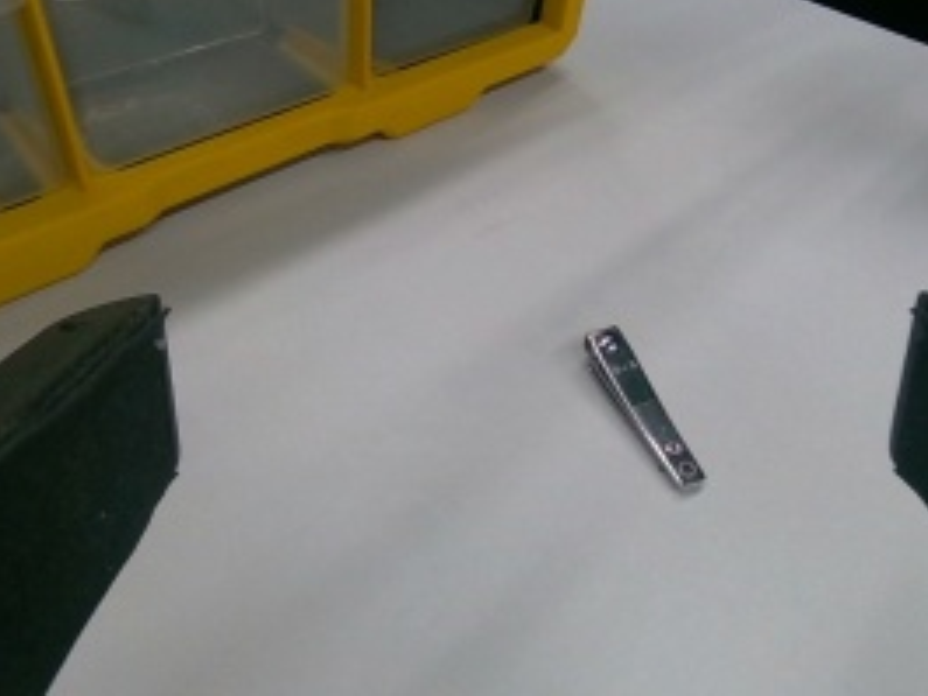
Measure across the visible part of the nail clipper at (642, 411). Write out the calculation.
Actual span ~ 5.7 cm
Edges: (594, 329), (686, 487)
Apparent span = sqrt((686 - 594)**2 + (487 - 329)**2) = 183 px
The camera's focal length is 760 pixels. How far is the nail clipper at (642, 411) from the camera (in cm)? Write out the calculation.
Distance = focal length * actual span / apparent span = 760 * 5.7 / 183 = 23.7 cm
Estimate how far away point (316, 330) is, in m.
0.256
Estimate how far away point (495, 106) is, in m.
0.373
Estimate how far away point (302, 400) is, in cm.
23.5
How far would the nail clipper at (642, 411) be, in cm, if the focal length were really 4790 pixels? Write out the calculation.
Distance = focal length * actual span / apparent span = 4790 * 5.7 / 183 = 149.2 cm
